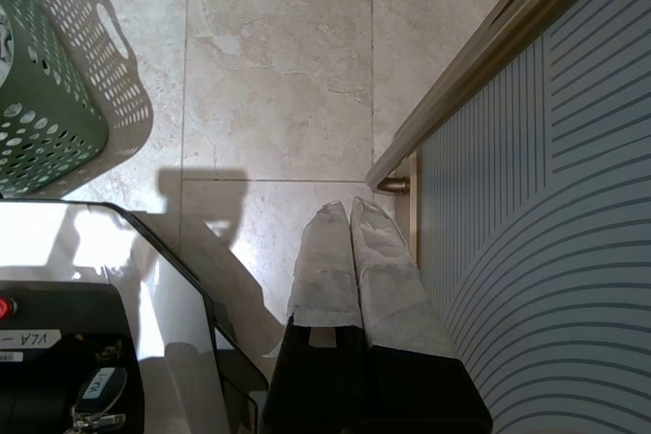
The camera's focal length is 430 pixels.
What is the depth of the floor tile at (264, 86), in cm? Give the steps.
Physical size: about 32.1 cm
Endpoints: (185, 86), (370, 86)
Size in pixels = 370 - 185 = 185 px
Distance = focal length * physical size / size in pixels = 430 * 32.1 / 185 = 74.6 cm
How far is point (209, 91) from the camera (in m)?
0.735
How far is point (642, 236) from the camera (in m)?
0.220
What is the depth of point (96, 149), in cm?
68.8
